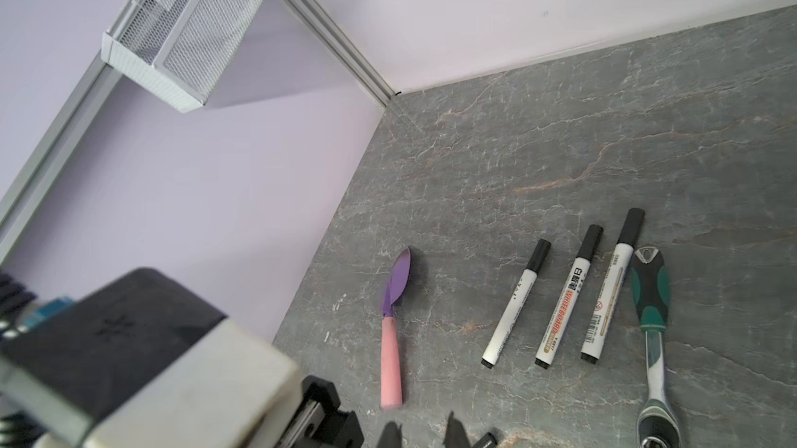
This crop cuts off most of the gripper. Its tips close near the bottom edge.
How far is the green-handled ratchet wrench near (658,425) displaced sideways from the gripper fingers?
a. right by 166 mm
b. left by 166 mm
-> a.
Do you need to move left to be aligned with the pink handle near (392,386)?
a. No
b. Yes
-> b.
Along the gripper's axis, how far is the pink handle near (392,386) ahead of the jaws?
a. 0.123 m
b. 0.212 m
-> b.
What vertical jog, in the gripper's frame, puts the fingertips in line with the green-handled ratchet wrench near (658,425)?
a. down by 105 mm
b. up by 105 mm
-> a.
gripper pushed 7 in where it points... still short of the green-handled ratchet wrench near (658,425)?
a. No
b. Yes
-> a.
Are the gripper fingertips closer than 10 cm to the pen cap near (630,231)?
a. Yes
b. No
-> b.
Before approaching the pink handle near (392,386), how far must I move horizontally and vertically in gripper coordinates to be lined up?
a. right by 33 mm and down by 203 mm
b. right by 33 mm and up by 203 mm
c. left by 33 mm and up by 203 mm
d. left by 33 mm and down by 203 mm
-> d.
